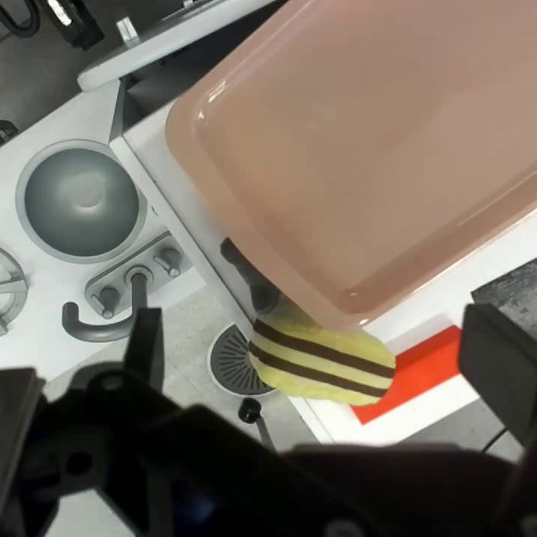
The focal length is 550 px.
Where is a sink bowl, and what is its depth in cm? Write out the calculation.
Pixel: (82, 203)
Endpoints: (41, 151), (113, 256)
Apparent size = sqrt((113 - 41)^2 + (256 - 151)^2) = 127 px
True size ≈ 15.6 cm
Depth = focal length * true size / apparent size = 550 * 15.6 / 127 = 67.6 cm
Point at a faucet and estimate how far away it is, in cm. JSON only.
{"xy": [88, 333], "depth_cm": 58.6}
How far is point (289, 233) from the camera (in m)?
0.263
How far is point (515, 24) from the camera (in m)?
0.235
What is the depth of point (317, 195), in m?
0.258
